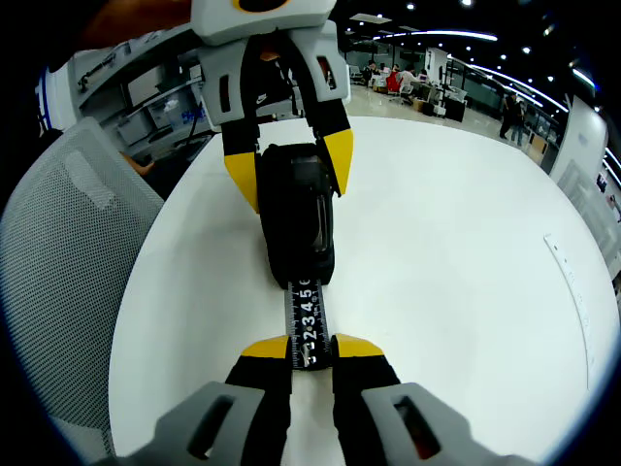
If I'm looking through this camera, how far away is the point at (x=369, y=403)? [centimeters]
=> 4.9 cm
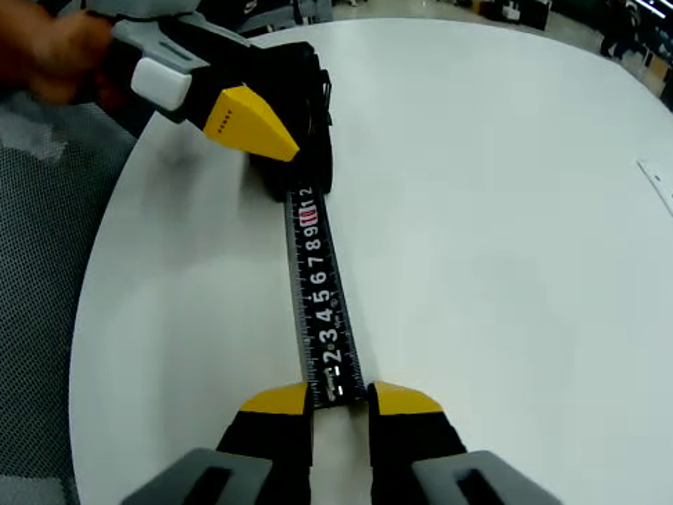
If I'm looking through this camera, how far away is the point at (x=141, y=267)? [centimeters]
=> 17.4 cm
